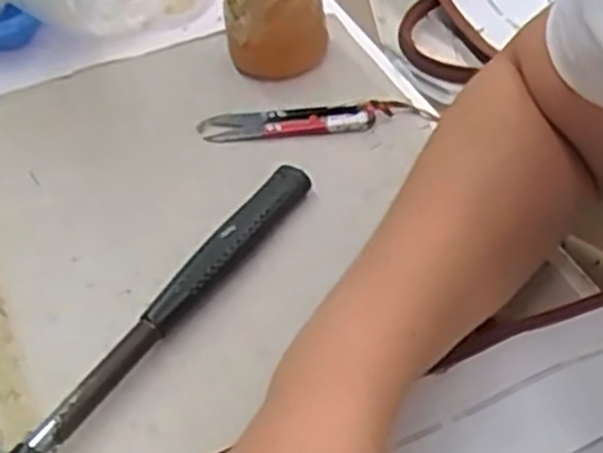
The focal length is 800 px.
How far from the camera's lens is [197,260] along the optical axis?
42.6cm

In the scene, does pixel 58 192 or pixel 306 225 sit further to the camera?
pixel 58 192

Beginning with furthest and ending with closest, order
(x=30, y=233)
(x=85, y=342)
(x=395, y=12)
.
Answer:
(x=395, y=12) → (x=30, y=233) → (x=85, y=342)

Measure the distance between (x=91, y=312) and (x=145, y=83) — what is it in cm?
18.7

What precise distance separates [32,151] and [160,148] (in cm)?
8.0

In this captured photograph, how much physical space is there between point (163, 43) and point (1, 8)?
10.6cm

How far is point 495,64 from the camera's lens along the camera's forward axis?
38.0 centimetres

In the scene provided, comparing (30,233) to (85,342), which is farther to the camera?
(30,233)

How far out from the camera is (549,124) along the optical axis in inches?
14.36

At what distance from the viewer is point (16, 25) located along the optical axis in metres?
0.582

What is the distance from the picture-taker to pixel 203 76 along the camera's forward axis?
553mm

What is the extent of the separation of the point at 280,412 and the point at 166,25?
0.387m

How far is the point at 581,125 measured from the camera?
37.1 centimetres

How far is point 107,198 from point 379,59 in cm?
20.7

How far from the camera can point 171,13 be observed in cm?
60.9

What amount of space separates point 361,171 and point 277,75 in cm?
11.0

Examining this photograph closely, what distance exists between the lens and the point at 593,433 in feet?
1.099

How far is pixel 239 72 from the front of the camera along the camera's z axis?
55.5 centimetres

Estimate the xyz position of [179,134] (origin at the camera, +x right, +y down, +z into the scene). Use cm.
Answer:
(-7.4, -5.6, 52.3)

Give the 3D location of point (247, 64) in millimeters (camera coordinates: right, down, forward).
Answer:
(-34, -105, 551)

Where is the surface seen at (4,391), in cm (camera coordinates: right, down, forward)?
(-14.5, 8.3, 40.8)

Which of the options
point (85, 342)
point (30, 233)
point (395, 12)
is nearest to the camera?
point (85, 342)
